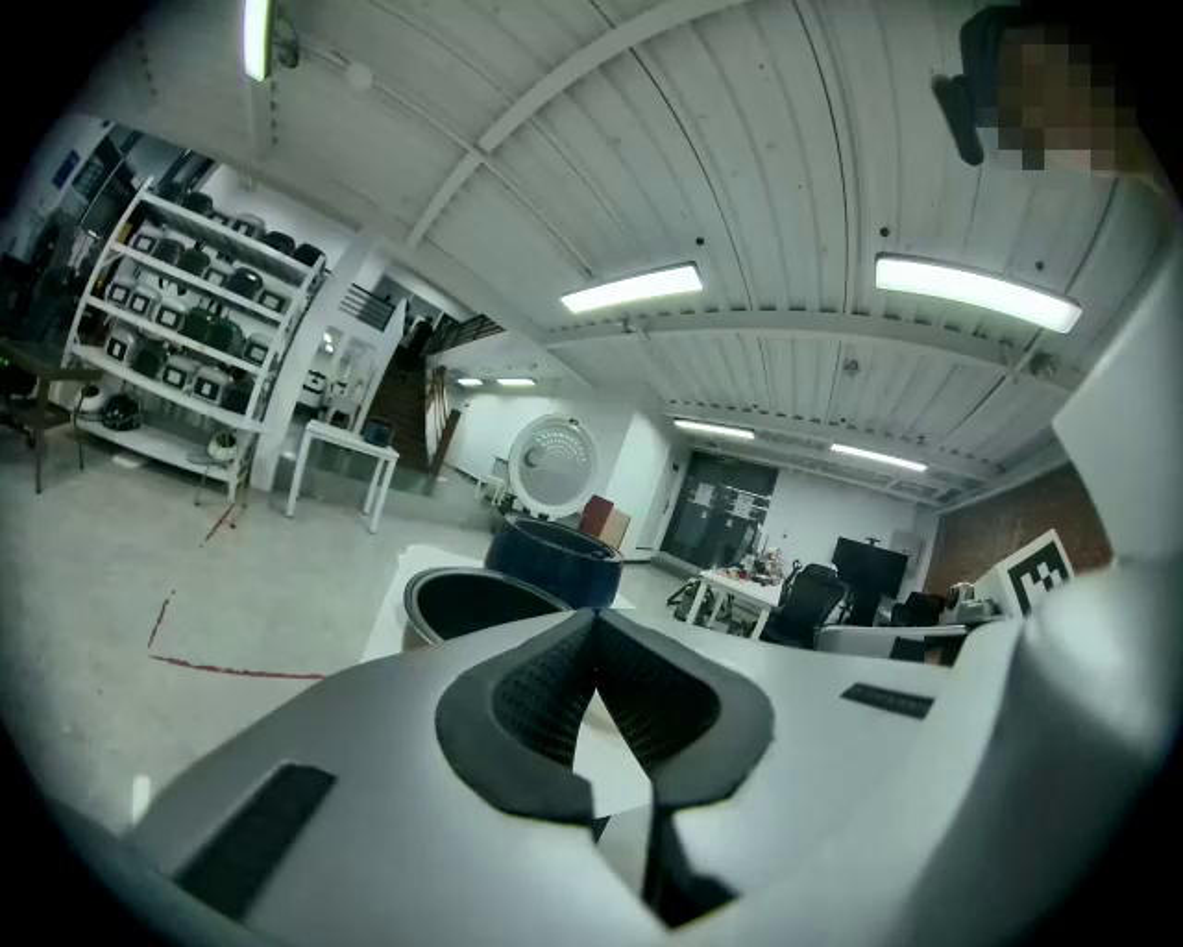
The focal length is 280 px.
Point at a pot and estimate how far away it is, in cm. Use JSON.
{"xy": [544, 553], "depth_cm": 46.2}
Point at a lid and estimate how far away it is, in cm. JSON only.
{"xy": [551, 455], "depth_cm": 72.2}
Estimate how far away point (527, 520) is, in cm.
64.9
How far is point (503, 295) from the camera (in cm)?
299.8
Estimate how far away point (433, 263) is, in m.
2.329
